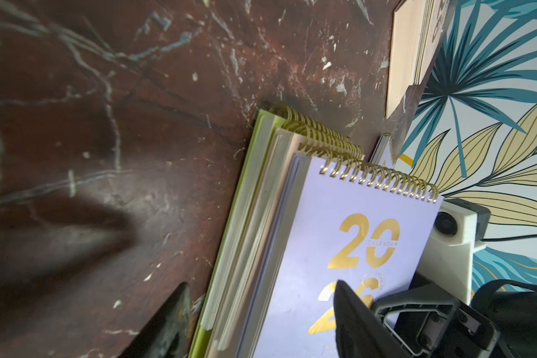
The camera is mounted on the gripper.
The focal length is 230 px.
For the TCP to aim directly at the lime green calendar at (201, 347), the required in-plane correction is 4.2 cm left and 9.0 cm down.
In the gripper's forward direction, the gap from the tips to the lime green calendar at (201, 347) measures 2.3 cm.
